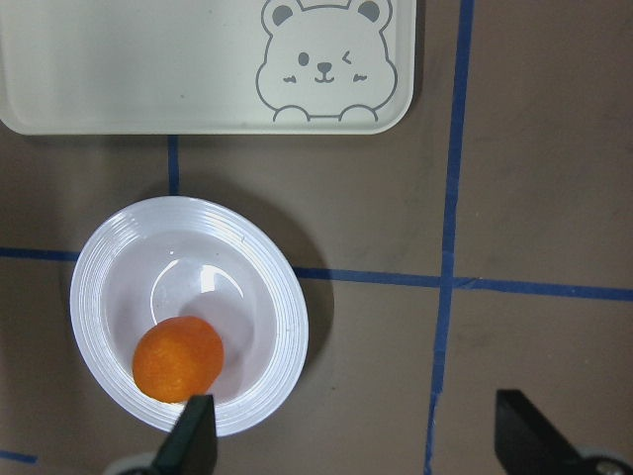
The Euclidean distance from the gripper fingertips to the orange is 9 inches.
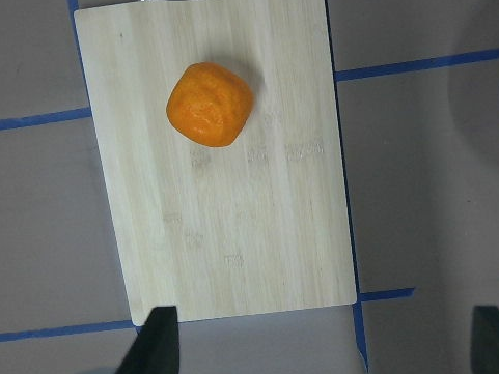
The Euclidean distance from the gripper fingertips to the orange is 11 inches.
